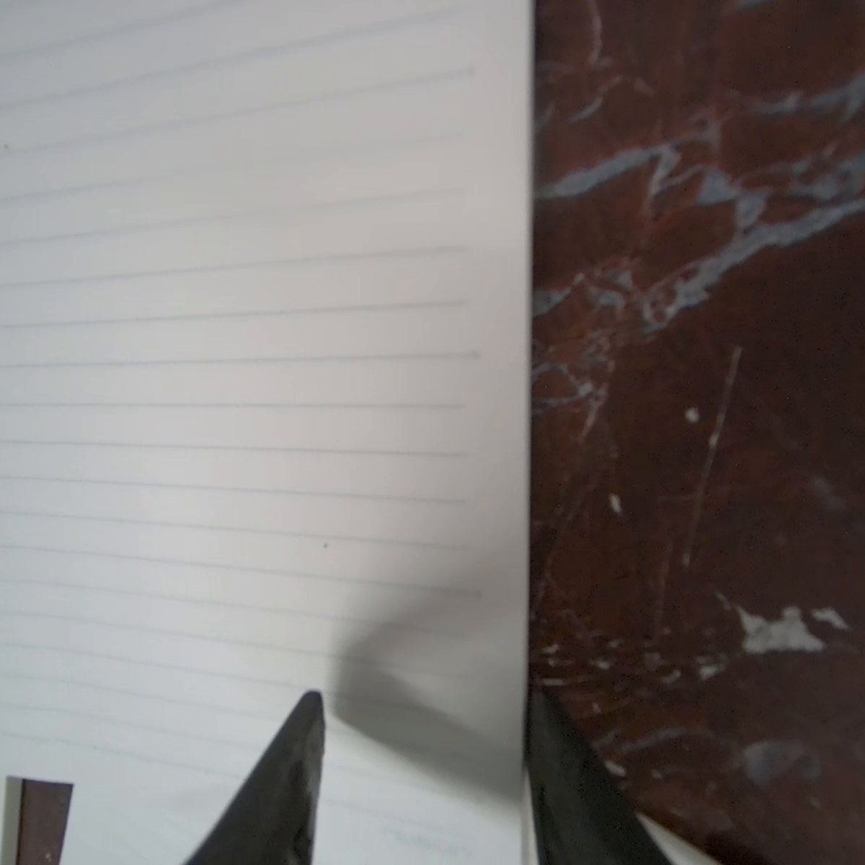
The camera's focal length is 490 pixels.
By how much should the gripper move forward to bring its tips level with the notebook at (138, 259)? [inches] 1.4 inches
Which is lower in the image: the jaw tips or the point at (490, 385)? the jaw tips
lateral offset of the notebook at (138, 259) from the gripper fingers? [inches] left by 2.2 inches
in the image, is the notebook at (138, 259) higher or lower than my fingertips higher
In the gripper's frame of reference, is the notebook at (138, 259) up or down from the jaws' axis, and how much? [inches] up by 2.9 inches
